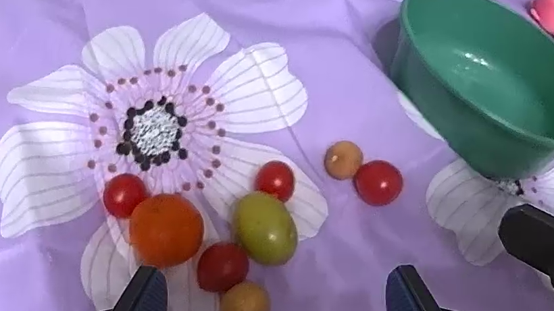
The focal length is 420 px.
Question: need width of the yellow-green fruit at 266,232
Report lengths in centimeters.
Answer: Approx. 4.4 cm.

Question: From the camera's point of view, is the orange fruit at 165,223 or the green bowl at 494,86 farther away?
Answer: The green bowl.

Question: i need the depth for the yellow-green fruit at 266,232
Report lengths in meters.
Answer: Approx. 0.226 m.

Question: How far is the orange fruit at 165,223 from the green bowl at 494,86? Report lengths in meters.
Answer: Approx. 0.362 m.

